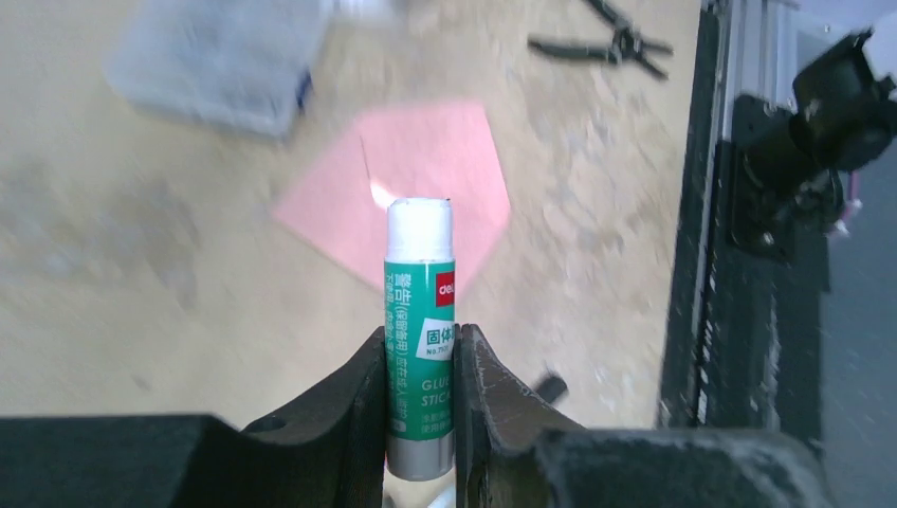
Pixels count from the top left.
1. how long is the glue stick
1. 1.0in
2. 1.7in
3. 2.9in
4. 0.6in
3
2. Which is farther away in this picture, the pink envelope or the glue stick?
1. the pink envelope
2. the glue stick
1
3. What does the glue stick measure across?
0.7in
